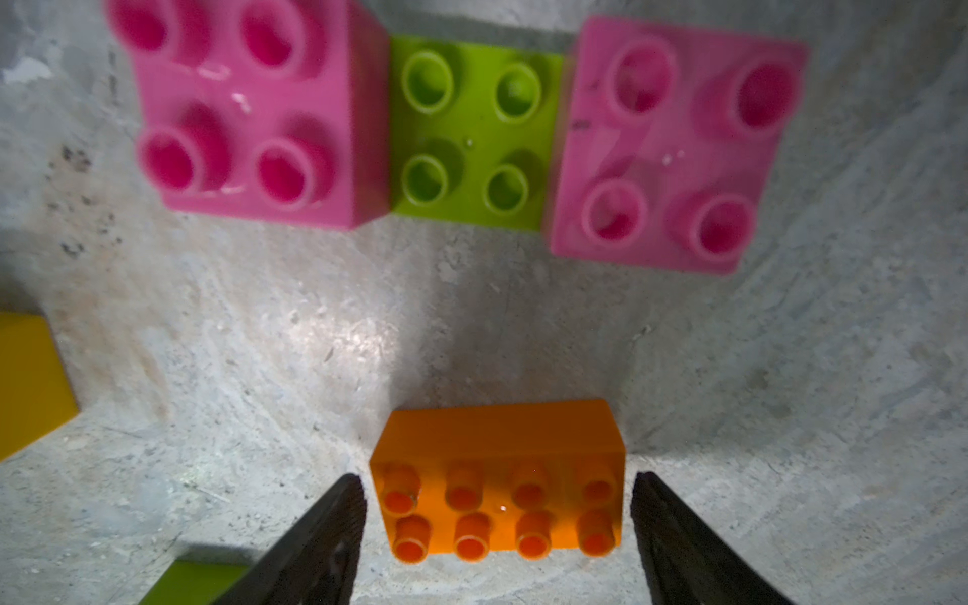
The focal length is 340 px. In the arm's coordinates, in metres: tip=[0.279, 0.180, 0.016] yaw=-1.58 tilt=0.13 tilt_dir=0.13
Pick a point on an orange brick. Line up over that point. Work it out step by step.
Orange brick: at (498, 488)
Where the gripper would land: (494, 492)
Error right in the image ≈ 0.001 m
Error up in the image ≈ 0.008 m
Image right, in the arm's axes = (cos(yaw), sin(yaw)) = (cos(-1.58), sin(-1.58)) = (-0.009, -1.000)
Image up, in the arm's axes = (-sin(yaw), cos(yaw)) = (1.000, -0.009)
Move = error right · image right + error up · image up = 0.001 · (-0.009, -1.000) + 0.008 · (1.000, -0.009) = (0.008, -0.001) m
Target = tip + move = (0.279, 0.180) + (0.008, -0.001) = (0.287, 0.179) m
Length of the move = √(0.008² + (-0.001)²) = 0.008 m
Lined up before moving (within 0.02 m)? 0.008 < 0.02, so yes
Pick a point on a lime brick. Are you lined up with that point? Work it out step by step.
Lime brick: at (475, 136)
Where the gripper would land: (494, 492)
Error right in the image ≈ -0.004 m
Error up in the image ≈ 0.085 m
Image right, in the arm's axes = (cos(yaw), sin(yaw)) = (cos(-1.58), sin(-1.58)) = (-0.009, -1.000)
Image up, in the arm's axes = (-sin(yaw), cos(yaw)) = (1.000, -0.009)
Move = error right · image right + error up · image up = -0.004 · (-0.009, -1.000) + 0.085 · (1.000, -0.009) = (0.085, 0.003) m
Target = tip + move = (0.279, 0.180) + (0.085, 0.003) = (0.364, 0.183) m
Length of the move = √(0.085² + 0.003²) = 0.085 m
Lined up (within 0.02 m)? 0.085 ≥ 0.02, so no
